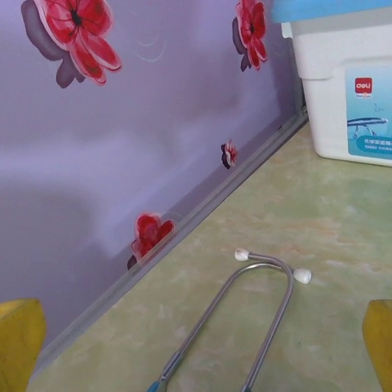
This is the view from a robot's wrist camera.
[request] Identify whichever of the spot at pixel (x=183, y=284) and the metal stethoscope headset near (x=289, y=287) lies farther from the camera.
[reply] The spot at pixel (x=183, y=284) is the farther one.
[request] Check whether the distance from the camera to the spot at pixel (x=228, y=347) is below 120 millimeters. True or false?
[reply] false
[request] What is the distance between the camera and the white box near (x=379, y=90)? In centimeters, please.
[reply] The white box near (x=379, y=90) sits about 29.4 centimeters away.
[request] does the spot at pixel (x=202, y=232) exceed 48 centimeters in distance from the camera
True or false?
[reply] false
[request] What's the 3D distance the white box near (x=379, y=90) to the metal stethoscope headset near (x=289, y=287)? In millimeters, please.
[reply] Best guess: 201 millimeters.
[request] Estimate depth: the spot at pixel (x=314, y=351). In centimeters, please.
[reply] Maybe 21.2 centimeters.
